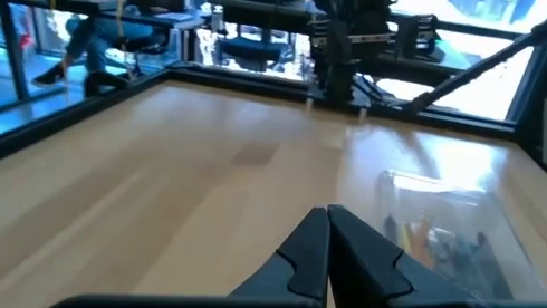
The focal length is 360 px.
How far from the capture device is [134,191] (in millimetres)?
403

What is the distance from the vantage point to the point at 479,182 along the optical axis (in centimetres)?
52.5

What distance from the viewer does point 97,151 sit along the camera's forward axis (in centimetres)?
47.7

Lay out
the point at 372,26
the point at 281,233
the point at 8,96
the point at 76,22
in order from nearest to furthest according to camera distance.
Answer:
the point at 281,233 < the point at 372,26 < the point at 76,22 < the point at 8,96

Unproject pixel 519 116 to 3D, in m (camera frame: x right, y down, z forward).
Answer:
(0.487, -0.074, 0.697)

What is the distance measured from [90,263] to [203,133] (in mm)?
301

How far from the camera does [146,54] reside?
138.71 inches

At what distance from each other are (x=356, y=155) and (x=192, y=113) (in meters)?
0.294

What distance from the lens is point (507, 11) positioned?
300.2 cm

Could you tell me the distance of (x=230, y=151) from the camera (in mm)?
523

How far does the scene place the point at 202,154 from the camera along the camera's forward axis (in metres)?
0.501

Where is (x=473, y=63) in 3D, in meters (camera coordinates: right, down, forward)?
(0.365, -0.166, 0.647)

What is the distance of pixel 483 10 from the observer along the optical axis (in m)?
3.044

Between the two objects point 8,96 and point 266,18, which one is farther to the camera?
point 8,96

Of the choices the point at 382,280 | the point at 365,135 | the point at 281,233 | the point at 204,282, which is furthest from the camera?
the point at 365,135

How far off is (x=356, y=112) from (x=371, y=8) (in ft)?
0.836

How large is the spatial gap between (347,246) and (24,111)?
11.944ft

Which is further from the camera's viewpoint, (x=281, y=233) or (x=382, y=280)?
(x=281, y=233)

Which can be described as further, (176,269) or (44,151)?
(44,151)

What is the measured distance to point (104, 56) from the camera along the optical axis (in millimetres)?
2993

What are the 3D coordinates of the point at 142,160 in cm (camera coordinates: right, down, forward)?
(-16.8, 0.8, 46.8)

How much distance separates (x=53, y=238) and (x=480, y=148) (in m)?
0.672

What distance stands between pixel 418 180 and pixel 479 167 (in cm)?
14.6
